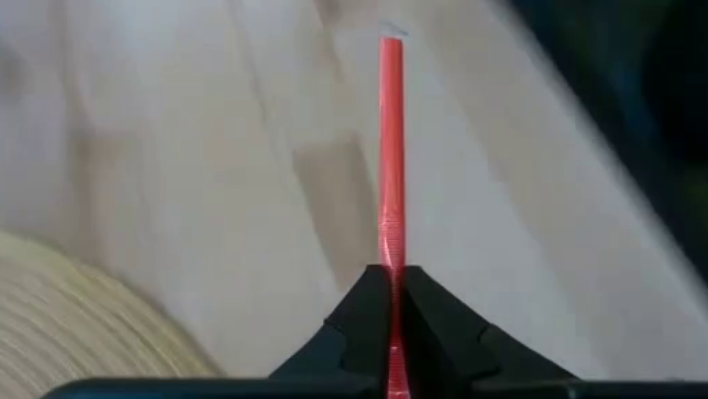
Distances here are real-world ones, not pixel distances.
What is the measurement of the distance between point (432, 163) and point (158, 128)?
126 millimetres

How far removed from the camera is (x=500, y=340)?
0.068 m

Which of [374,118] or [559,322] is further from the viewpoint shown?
[374,118]

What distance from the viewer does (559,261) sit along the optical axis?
18.0cm

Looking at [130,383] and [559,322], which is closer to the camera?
[130,383]

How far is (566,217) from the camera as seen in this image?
189 millimetres

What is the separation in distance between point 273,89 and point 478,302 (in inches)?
5.33

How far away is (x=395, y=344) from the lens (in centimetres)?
9.3

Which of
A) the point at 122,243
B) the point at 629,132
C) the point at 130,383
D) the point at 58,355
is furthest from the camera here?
the point at 629,132

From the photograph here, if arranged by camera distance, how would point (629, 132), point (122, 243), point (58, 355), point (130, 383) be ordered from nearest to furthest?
point (130, 383) → point (58, 355) → point (122, 243) → point (629, 132)

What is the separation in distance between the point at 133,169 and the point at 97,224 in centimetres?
2.8

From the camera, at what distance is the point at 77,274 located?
17.2 centimetres

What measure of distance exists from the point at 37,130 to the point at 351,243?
15.3 cm

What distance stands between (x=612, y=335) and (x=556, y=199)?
0.195ft

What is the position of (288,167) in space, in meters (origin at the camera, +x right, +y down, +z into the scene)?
(-0.029, -0.014, 0.197)

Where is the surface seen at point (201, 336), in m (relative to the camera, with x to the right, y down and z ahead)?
(-0.057, 0.051, 0.164)

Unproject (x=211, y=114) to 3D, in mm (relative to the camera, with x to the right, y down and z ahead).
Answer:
(-66, -40, 209)

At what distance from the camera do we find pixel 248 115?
0.687 ft

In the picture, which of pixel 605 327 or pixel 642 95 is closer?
pixel 605 327

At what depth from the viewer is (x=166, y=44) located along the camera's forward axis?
0.749 ft

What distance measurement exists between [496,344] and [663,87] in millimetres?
211

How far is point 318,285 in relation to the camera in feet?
0.569

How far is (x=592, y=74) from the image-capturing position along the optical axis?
21.9 centimetres
